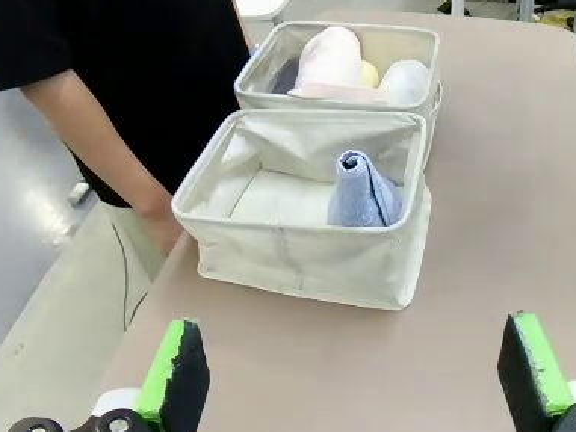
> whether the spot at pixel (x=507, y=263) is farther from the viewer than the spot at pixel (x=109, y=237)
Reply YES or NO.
NO
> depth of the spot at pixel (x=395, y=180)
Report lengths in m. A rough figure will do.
0.8
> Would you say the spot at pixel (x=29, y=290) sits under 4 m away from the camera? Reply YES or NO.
YES
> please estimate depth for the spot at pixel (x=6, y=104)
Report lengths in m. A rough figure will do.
3.0
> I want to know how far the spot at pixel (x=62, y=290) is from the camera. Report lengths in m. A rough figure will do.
1.9
